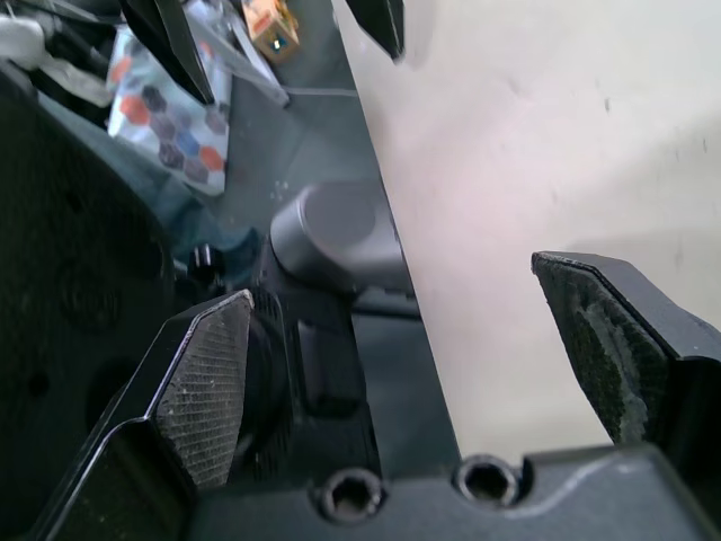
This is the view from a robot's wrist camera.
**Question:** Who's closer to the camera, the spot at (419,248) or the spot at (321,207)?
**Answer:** the spot at (419,248)

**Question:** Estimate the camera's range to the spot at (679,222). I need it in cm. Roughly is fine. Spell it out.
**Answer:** eleven centimetres

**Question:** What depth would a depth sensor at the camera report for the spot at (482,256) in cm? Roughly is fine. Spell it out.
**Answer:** fourteen centimetres

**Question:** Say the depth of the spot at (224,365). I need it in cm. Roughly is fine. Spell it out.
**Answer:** nine centimetres

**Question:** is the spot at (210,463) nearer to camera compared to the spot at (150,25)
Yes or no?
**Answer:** yes

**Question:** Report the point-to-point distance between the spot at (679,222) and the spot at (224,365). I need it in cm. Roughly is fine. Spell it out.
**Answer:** twelve centimetres

